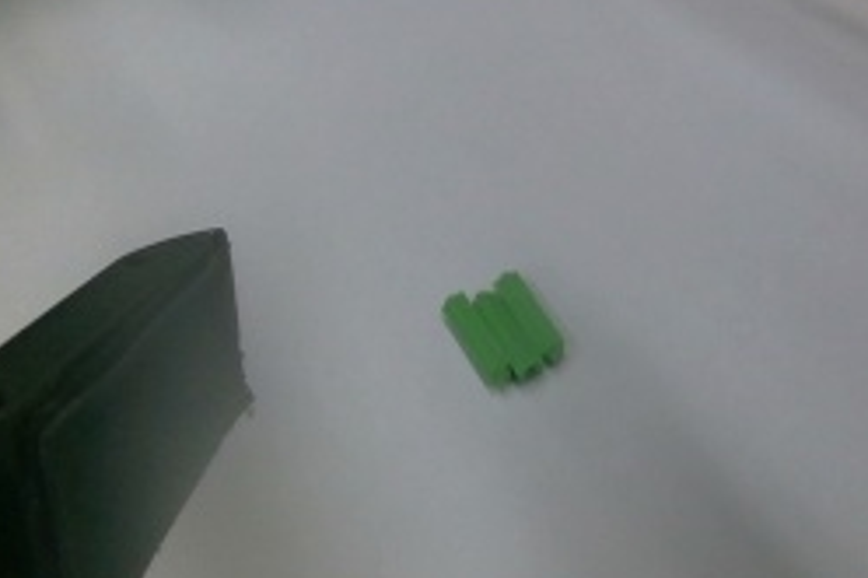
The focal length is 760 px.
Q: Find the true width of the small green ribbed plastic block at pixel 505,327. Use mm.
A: Probably around 21 millimeters.
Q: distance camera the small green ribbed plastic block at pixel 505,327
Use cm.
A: It's roughly 18.5 centimeters from the lens.
